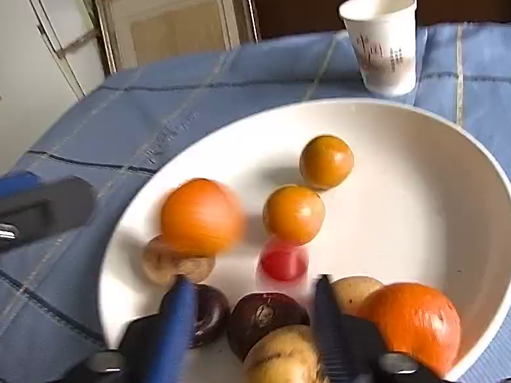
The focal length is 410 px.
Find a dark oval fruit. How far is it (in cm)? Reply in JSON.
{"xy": [257, 316], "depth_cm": 20.0}
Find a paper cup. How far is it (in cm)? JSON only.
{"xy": [382, 21], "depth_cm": 31.7}
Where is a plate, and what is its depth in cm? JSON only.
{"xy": [425, 208], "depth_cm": 24.7}
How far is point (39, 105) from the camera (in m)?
1.326
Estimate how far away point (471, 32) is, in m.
0.397
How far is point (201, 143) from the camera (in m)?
0.327
